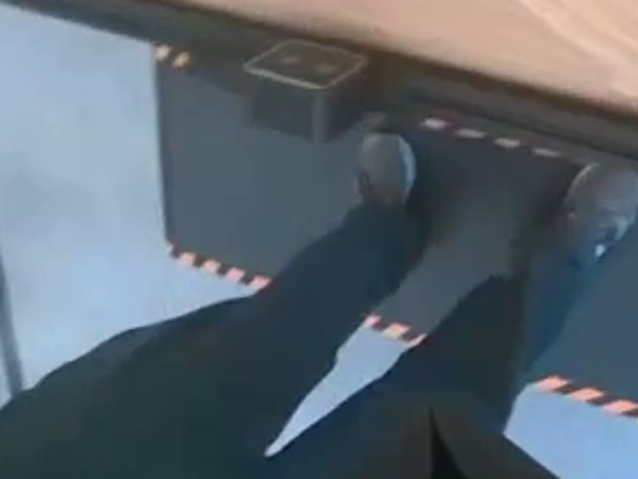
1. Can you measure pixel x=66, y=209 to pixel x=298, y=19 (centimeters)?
approximately 143 centimetres
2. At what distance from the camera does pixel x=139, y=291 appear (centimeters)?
approximately 170 centimetres
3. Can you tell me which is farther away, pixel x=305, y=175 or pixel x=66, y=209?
pixel x=66, y=209
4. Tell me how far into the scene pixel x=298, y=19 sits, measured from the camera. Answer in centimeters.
approximately 37 centimetres
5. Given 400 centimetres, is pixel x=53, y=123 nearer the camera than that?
yes
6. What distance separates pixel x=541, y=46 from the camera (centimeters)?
approximately 32 centimetres
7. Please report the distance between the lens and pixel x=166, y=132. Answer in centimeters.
approximately 151 centimetres
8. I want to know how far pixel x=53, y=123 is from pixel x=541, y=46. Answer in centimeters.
approximately 144 centimetres
